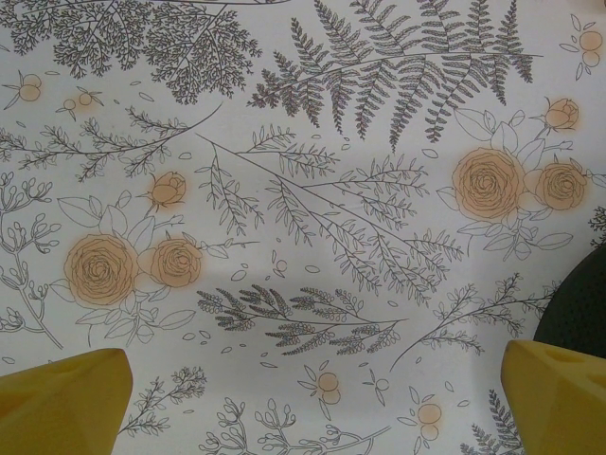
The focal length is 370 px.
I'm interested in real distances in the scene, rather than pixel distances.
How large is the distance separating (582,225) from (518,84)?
0.086 metres

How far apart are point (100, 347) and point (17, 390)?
5.51 inches

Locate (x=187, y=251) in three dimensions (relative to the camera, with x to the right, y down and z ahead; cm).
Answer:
(-6.4, 1.3, 19.9)

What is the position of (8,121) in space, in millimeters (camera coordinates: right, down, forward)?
(-163, -58, 199)

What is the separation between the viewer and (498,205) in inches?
7.96

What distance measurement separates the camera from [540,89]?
20.4cm

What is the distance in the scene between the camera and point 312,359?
0.653 ft

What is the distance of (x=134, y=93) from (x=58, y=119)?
0.044 m

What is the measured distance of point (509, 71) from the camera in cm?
20.4

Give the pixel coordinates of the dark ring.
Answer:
[578,313]

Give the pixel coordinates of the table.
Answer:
(312, 218)

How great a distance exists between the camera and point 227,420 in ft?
0.649

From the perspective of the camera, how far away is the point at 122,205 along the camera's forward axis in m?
0.199

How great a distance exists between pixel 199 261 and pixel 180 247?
0.041ft

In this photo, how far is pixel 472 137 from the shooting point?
20.3cm

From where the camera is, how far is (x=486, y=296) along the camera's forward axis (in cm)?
20.1
